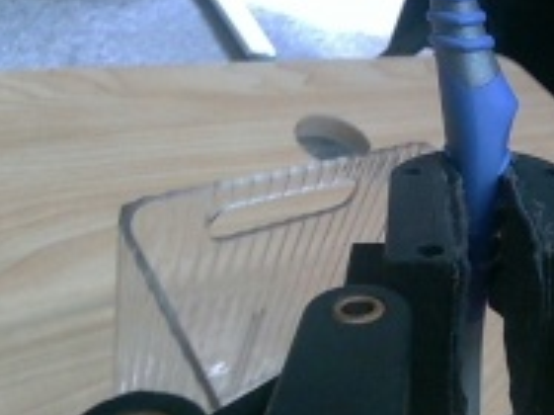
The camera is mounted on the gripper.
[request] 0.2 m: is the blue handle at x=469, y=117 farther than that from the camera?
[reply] nope
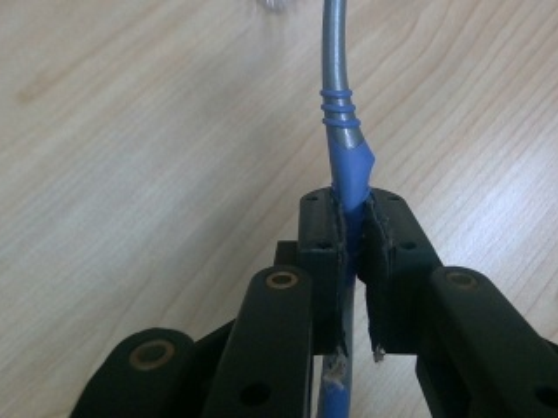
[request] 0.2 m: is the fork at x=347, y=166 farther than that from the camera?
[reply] nope
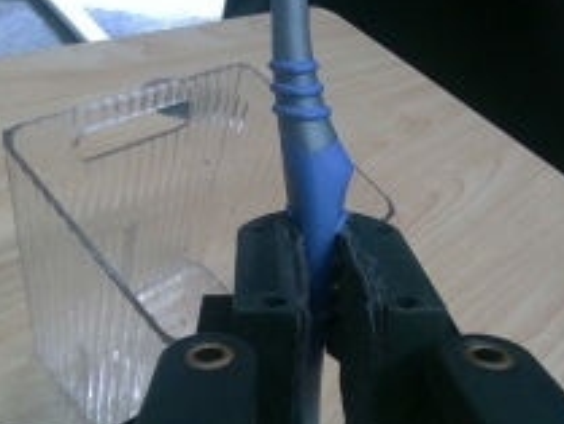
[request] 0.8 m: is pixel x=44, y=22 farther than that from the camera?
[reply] yep
